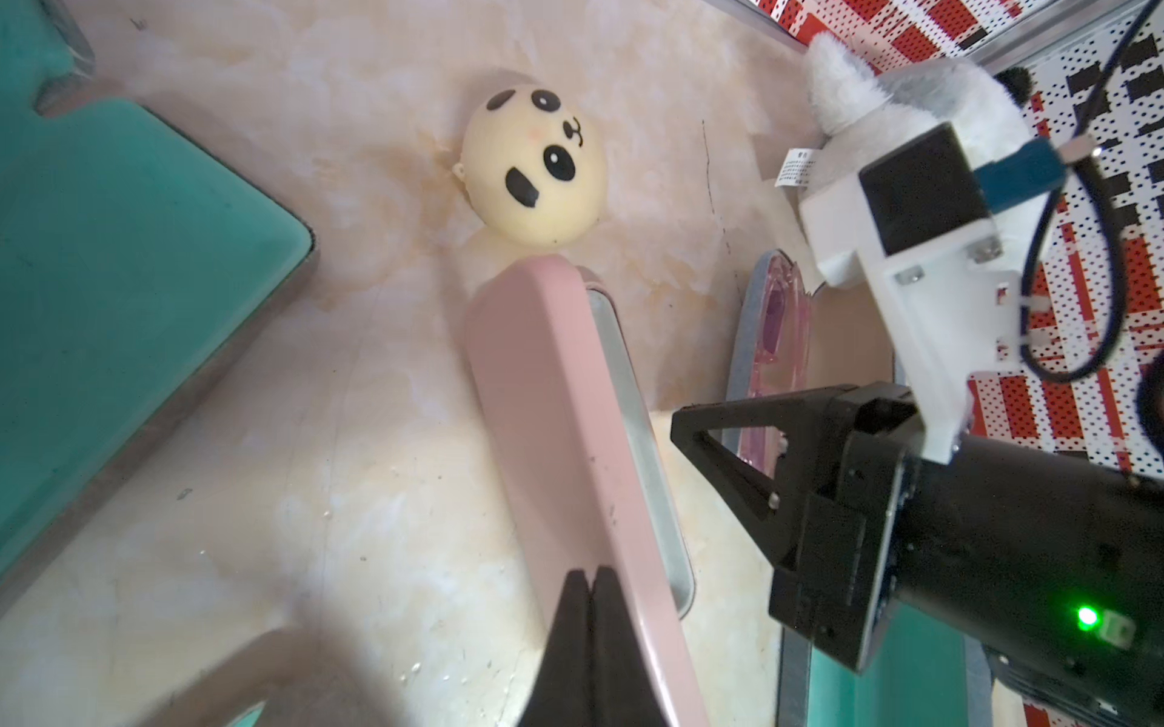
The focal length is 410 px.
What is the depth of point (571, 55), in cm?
23.5
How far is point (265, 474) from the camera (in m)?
0.14
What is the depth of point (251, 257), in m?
0.14
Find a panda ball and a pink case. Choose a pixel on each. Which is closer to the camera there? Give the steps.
Panda ball: at (531, 168), depth ≈ 16.7 cm
Pink case: at (604, 528), depth ≈ 11.4 cm
Depths: 11.4 < 16.7
Closer to the camera: pink case
